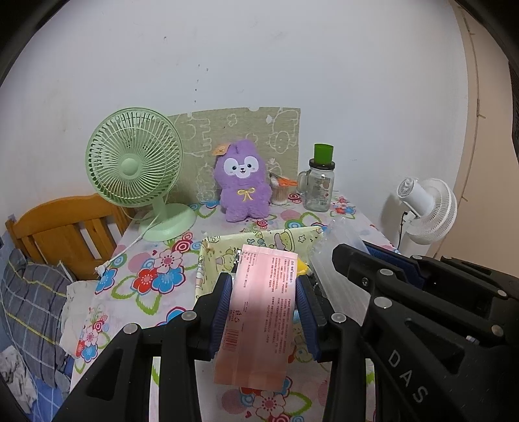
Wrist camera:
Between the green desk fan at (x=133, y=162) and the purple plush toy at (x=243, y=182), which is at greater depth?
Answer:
The purple plush toy.
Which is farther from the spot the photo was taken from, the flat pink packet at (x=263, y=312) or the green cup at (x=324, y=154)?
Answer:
The green cup.
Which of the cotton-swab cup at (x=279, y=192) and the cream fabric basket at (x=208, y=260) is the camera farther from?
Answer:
The cotton-swab cup.
